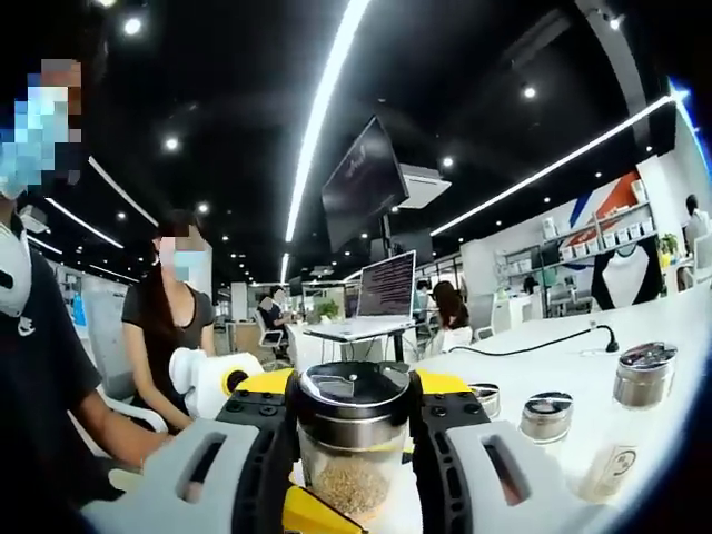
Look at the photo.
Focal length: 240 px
Point <347, 190> closer than 0.5 metres to the lens? Yes or no? No.
Point <269, 220> closer than 8 metres to the lens? Yes or no? Yes.
Point <309, 406> closer than 0.15 metres to the lens? Yes or no? Yes.
Point <458, 111> closer than 1 metre to the lens? Yes or no? No.
Point <292, 115> closer than 1 metre to the lens? Yes or no? No.
Point <279, 73> closer than 0.9 metres to the lens? Yes or no? No.
If I'm looking through this camera, how far away is point <328, 264>? Approximately 6.25 metres.
Not the pixel distance, the real one: how far is point <347, 190> from point <269, 220>? Estimated: 4.03 metres.
